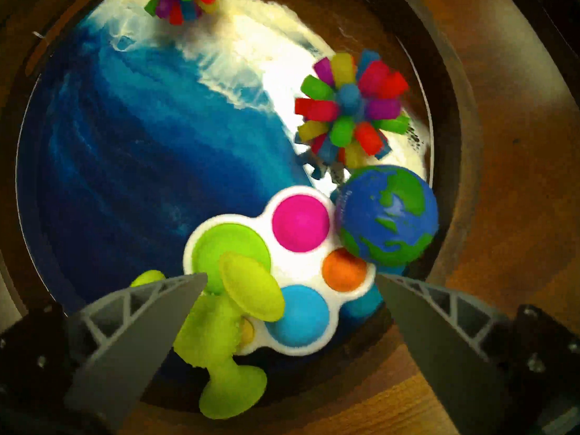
Where along the depth axis is the globe ball, counting from the camera? No need to be exact. Tell me briefly. Somewhere near 0.13 metres.
Grasp planning: width of the globe ball? No need to be exact. Answer in a sentence. It's about 0.06 metres across.
What is the Euclidean distance between the globe ball at (388, 214) and the white pop board at (300, 223)? No need to be exact. Tell me briefly. ~0.07 metres
If I'm looking through this camera, how far away is the lime-green suction-cup toy? No need to be exact. Answer in a sentence. It's about 0.15 metres away.
